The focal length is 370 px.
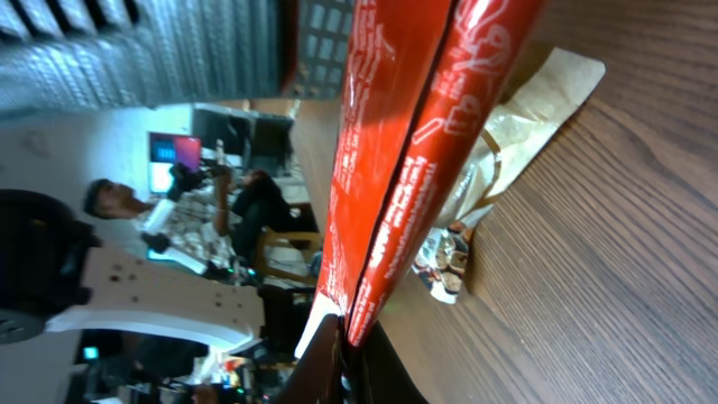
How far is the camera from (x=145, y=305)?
1.009ft

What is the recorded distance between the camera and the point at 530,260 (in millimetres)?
265

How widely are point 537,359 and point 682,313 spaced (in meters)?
0.099

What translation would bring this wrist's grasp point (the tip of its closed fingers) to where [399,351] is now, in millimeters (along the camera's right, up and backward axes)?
(51, -140, -325)

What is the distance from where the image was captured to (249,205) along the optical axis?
2.054m

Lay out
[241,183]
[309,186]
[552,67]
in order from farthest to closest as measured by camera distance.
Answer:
1. [241,183]
2. [309,186]
3. [552,67]

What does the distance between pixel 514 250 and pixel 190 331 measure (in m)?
0.303

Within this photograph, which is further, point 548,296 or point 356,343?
point 548,296

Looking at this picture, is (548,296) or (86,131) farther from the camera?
(86,131)

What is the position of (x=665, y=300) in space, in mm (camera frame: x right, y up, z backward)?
(161, -52, -188)

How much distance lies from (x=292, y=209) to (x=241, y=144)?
149.6 centimetres

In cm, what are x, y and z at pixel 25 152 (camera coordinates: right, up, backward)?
(-291.7, 42.7, -317.9)

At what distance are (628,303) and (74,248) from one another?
37.1 cm

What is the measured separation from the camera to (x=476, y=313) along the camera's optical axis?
12.27 inches

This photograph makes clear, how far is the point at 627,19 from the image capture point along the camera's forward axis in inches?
8.32

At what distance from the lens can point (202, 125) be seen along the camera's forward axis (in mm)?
3458

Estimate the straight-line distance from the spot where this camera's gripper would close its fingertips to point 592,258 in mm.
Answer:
195

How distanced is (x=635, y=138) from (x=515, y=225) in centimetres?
9.9

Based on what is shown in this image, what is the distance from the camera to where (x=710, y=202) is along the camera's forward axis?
0.174m

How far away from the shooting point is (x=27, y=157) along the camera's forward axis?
125.34 inches

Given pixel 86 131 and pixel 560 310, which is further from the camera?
pixel 86 131

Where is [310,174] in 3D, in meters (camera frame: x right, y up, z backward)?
(-0.098, 0.055, -0.780)

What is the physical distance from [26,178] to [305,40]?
3923 millimetres

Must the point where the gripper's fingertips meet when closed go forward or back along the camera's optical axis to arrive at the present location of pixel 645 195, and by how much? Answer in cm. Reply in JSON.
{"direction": "forward", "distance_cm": 10.4}

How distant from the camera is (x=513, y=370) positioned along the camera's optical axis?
0.897 feet

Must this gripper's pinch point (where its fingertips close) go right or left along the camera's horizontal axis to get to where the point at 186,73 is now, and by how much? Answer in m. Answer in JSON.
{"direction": "left", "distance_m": 0.022}

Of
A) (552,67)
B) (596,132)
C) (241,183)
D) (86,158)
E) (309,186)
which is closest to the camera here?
(596,132)
